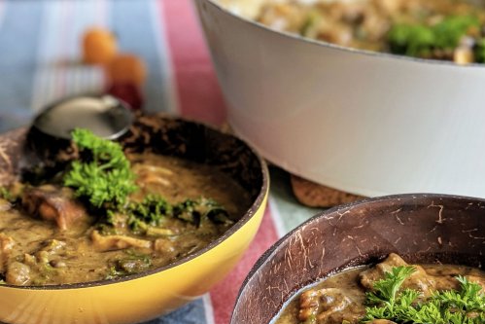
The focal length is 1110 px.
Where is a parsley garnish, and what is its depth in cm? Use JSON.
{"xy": [100, 171], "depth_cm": 50.8}
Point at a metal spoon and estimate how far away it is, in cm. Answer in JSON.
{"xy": [85, 117], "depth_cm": 54.6}
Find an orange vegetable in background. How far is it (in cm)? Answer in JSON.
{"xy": [126, 69], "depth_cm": 67.7}
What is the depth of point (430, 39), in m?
0.65
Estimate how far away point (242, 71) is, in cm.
55.7
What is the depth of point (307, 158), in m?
0.56
